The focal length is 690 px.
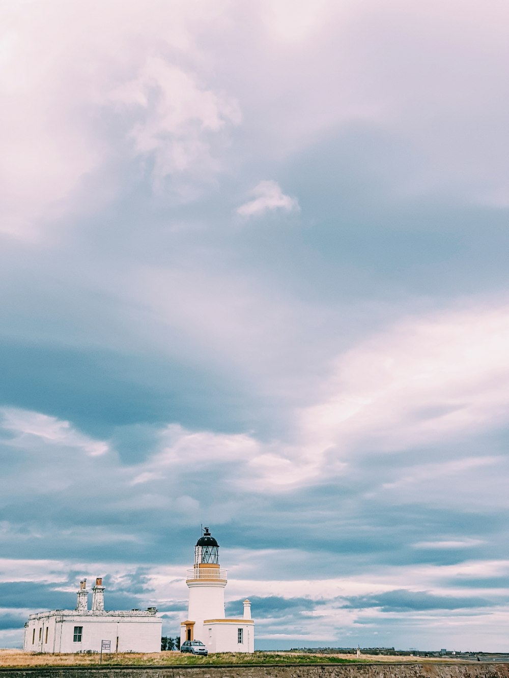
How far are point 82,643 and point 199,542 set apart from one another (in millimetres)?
12225

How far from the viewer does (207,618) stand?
164ft

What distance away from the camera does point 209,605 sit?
50656mm

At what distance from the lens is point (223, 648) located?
154 feet

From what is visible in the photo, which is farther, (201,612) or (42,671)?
(201,612)

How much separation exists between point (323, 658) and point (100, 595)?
1580cm

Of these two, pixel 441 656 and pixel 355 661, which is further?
pixel 441 656

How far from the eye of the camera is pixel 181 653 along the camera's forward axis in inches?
1756

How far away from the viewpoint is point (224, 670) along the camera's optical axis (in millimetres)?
34688

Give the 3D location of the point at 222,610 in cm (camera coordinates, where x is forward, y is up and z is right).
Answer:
(5091, -2001, -238)

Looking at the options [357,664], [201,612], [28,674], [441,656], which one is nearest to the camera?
[28,674]

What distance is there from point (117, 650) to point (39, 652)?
5.63m

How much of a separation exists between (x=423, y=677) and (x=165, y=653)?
16441mm

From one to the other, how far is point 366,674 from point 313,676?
4235 mm

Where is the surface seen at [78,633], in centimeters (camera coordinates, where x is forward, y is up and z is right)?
(4450, -1896, -1132)

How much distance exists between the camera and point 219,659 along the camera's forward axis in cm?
4166

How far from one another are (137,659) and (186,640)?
33.3ft

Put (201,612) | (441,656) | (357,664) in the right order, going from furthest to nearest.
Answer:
(441,656)
(201,612)
(357,664)

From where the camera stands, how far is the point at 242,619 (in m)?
48.7

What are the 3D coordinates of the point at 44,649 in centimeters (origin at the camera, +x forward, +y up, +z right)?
(4569, -2054, -1387)

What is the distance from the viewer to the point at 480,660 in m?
54.6

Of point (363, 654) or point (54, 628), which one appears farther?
point (363, 654)

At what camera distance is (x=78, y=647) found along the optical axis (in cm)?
4409
